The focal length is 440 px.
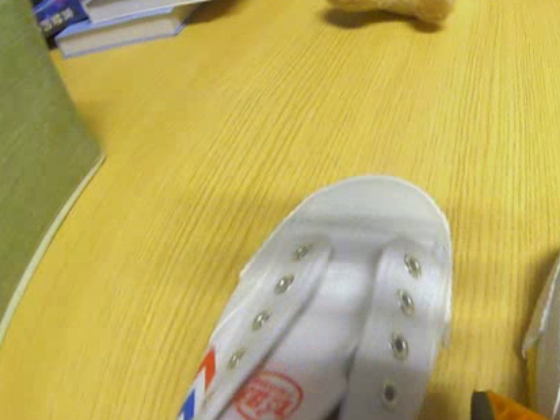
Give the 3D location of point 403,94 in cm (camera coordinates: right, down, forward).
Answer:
(8.4, -9.6, 29.9)

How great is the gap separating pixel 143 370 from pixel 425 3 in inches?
14.75

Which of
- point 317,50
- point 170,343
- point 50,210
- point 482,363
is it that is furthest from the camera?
point 317,50

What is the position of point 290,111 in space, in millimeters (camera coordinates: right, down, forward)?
(5, -80, 312)

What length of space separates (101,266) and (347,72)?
0.783 ft

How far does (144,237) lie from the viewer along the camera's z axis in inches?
10.46

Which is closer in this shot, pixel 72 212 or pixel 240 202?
pixel 240 202

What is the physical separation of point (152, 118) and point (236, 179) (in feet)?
0.402

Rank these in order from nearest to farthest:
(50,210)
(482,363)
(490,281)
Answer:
(482,363) < (490,281) < (50,210)

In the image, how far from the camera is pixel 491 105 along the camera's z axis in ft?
0.893

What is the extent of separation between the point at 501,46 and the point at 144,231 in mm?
320

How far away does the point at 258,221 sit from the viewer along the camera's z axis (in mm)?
252

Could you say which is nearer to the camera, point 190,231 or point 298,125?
point 190,231

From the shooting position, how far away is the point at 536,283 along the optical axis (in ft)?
0.598

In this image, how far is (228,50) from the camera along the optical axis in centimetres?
40.2

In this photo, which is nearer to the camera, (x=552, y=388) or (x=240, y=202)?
(x=552, y=388)

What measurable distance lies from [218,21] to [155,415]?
43.7cm

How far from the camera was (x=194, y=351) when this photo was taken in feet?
0.682

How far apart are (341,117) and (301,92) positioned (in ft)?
0.160

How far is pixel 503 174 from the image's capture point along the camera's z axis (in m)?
0.230

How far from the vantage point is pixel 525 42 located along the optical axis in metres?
0.320

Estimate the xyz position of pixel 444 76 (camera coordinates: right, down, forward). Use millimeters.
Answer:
(117, -117, 304)

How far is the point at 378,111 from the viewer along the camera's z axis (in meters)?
0.291
